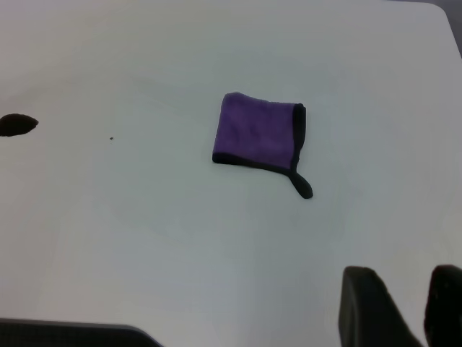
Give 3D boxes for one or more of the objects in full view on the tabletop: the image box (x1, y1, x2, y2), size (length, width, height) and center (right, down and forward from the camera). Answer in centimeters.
1. purple cloth: [214, 93, 295, 169]; [10.3, 10.0, 1.8]; [3.4, -5.7, 59.2] cm

